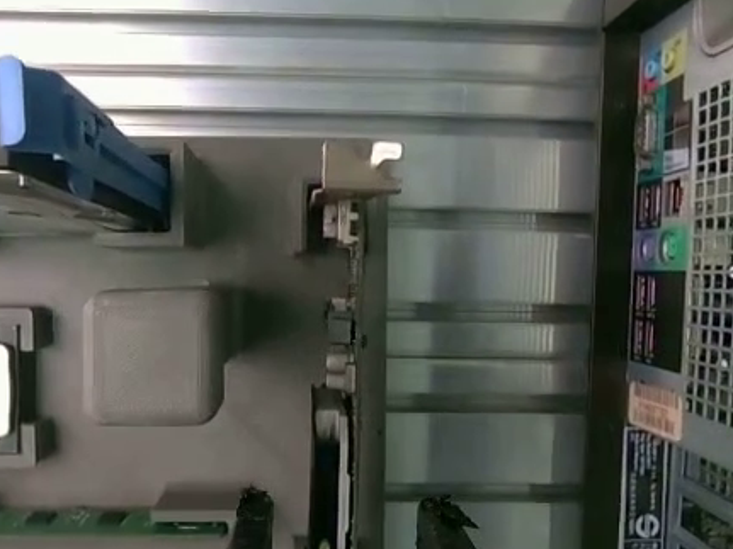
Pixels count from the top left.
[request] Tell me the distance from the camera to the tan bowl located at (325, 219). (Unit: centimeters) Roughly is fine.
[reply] There isn't a tan bowl in this view.
[request] Checking: how far is the spot at pixel (155, 446) from my camera right now, in centimeters? Roughly is fine.
[reply] 28 cm
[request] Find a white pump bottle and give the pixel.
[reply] I can't tell, because I don't see any white pump bottle.
[request] how far away is the tray located at (29, 279) from the camera in this shot
(Unit: centimeters) Roughly is fine.
[reply] 27 cm
